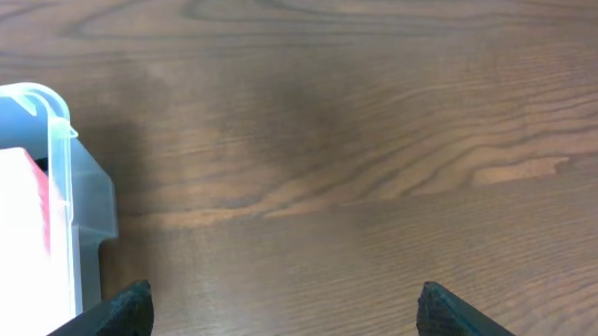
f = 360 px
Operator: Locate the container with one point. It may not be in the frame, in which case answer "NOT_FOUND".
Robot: x=61, y=146
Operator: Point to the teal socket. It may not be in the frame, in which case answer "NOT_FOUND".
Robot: NOT_FOUND
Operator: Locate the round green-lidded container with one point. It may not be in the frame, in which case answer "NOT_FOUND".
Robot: NOT_FOUND
